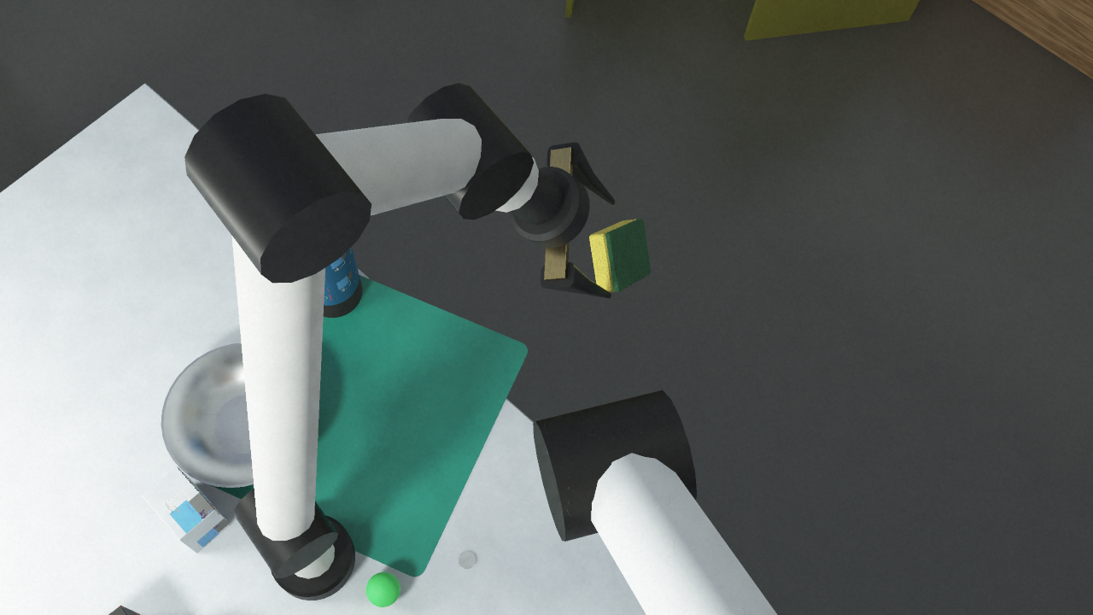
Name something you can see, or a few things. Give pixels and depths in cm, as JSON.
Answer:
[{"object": "sponge", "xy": [620, 254], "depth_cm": 108.2}, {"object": "ball", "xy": [382, 589], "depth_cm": 121.9}]

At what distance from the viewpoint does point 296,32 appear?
2500mm

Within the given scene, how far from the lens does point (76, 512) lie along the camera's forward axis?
1278mm

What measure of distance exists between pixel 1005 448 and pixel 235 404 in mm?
1569

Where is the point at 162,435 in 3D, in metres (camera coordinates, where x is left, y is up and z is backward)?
(0.463, -0.154, -1.275)

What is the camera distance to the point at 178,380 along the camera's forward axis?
4.283 ft

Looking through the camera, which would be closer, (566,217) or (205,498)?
(566,217)

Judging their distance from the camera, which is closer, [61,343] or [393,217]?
[61,343]

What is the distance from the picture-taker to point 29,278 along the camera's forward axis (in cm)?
140.1

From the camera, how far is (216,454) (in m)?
1.308

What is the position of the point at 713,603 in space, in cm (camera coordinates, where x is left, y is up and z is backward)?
(-9.9, -17.6, -62.9)

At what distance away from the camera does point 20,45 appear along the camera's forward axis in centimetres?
245.1

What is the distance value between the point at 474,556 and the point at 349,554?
149 millimetres

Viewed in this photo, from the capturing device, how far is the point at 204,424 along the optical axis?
4.343 ft

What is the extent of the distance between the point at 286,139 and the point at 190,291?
0.883 m

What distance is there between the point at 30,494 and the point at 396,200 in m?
0.842

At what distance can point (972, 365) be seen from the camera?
222.7 centimetres

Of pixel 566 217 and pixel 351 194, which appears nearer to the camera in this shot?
pixel 351 194
